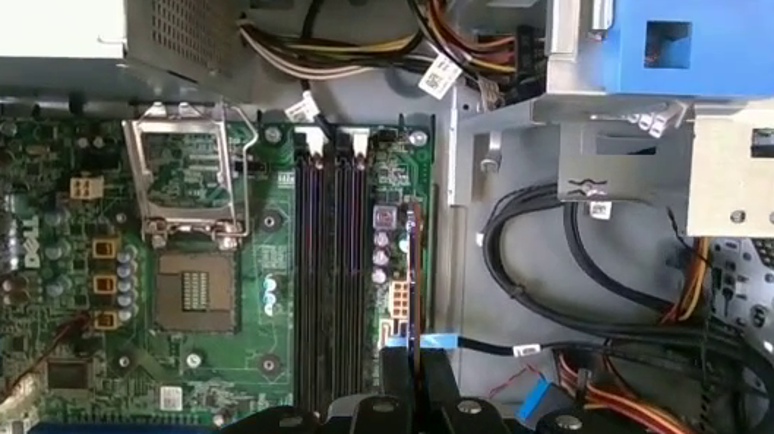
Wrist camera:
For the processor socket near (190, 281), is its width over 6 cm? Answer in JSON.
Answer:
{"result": false}
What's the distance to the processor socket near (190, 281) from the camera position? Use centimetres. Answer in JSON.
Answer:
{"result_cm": 29.1}
